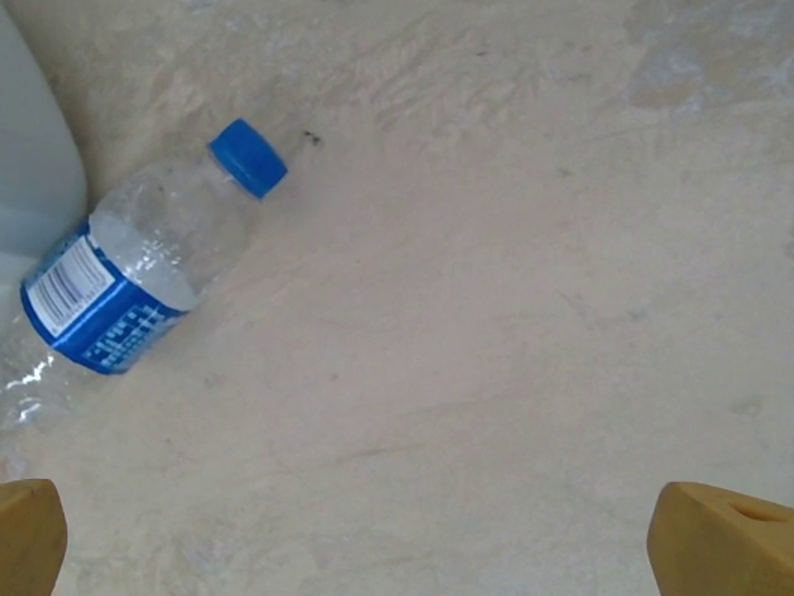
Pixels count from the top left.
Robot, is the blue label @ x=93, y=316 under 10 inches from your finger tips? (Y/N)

Y

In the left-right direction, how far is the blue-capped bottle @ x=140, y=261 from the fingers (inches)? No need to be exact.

left by 3

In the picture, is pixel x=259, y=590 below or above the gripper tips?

below

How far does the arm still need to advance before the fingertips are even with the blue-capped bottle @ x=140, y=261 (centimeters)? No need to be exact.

14

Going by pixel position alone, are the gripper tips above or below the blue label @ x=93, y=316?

below

